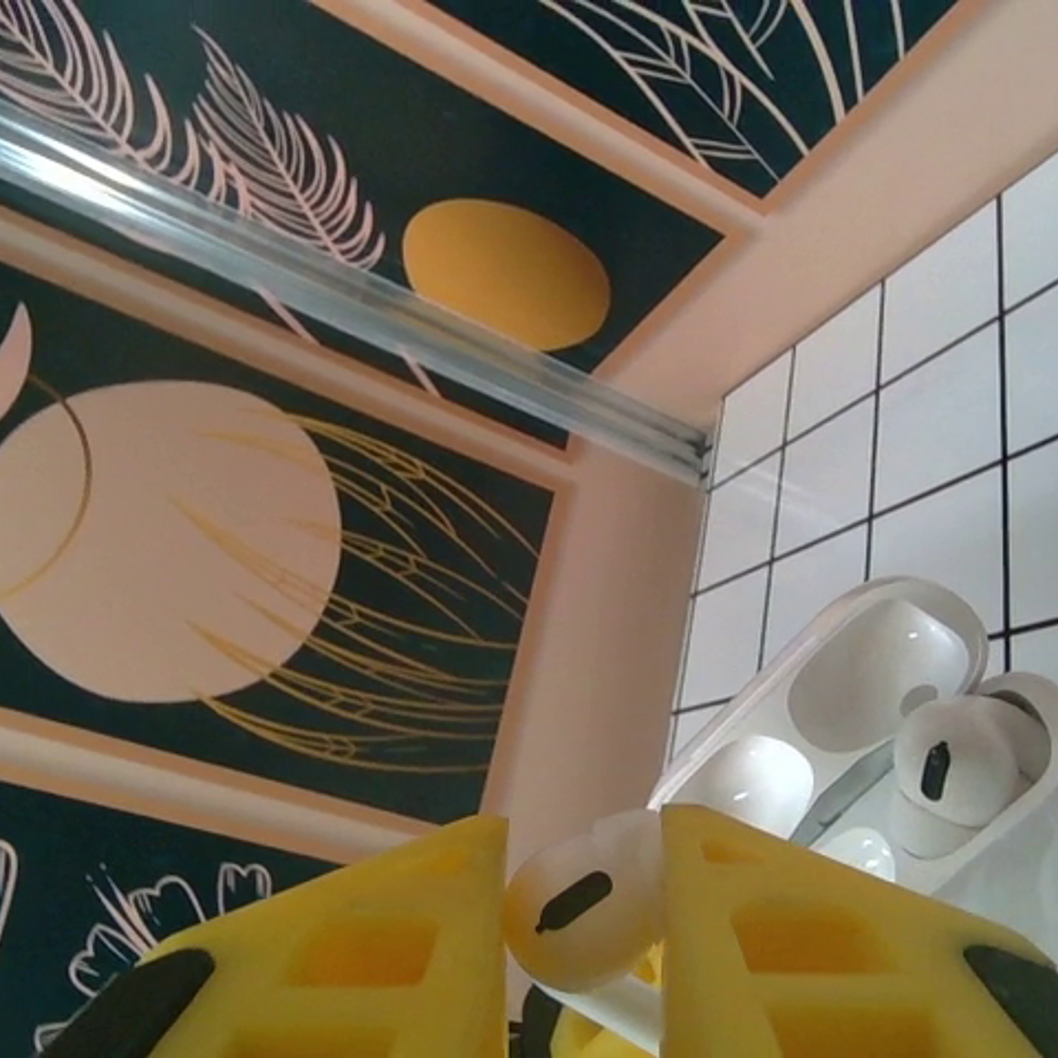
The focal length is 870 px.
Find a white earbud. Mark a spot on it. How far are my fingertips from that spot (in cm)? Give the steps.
Where the fingertips would meet: at (585, 859), depth ~ 9.3 cm
White earbud: at (970, 754), depth ~ 10.8 cm
Ahead = object depth - fingertip depth = 10.8 - 9.3 = 1.5 cm
Right of the fingertips ~ 4.8 cm
Down from the fingertips ~ -0.7 cm
Straight-line distance = sqrt(ahead**2 + right**2 + down**2) = sqrt(1.5**2 + 4.8**2 + (-0.7)**2) = 5.1 cm
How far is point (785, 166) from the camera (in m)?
0.576
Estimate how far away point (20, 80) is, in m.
0.631
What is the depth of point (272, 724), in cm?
63.6
